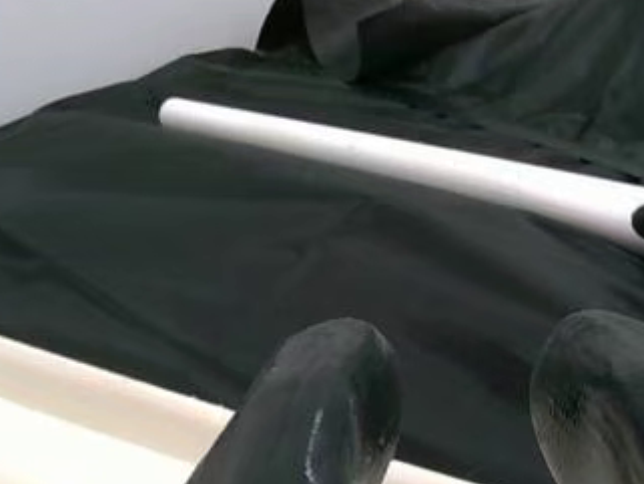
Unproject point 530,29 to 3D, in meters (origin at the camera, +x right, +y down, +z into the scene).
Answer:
(0.186, -0.189, 0.730)

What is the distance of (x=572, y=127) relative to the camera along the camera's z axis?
2.181 ft

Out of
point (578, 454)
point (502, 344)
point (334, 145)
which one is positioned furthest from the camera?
point (334, 145)

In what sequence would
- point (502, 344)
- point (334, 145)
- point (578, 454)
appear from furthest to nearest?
1. point (334, 145)
2. point (502, 344)
3. point (578, 454)

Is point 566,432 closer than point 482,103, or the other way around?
point 566,432

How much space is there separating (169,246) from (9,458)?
0.17m

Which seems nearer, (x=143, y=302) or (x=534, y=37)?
(x=143, y=302)

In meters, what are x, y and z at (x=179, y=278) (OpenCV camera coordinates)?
(-0.075, 0.020, 0.443)

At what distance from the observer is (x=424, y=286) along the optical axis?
0.44 metres

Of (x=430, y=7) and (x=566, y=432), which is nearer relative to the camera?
(x=566, y=432)

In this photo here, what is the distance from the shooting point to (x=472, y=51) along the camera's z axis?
743 mm

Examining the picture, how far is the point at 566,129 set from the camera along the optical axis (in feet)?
2.18

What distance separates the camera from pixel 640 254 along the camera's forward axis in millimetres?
462

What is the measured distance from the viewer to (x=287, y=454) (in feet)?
0.22

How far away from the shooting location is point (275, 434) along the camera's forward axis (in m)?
0.07

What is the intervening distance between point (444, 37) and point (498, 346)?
16.83 inches

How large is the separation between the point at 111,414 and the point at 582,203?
0.963 feet

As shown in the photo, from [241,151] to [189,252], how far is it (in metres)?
0.14

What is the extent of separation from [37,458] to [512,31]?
0.57 m

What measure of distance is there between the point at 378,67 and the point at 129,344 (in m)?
0.43

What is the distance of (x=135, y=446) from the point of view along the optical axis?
0.33 metres

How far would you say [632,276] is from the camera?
443 mm

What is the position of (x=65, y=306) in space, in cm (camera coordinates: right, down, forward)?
(-12.9, 3.3, 42.3)
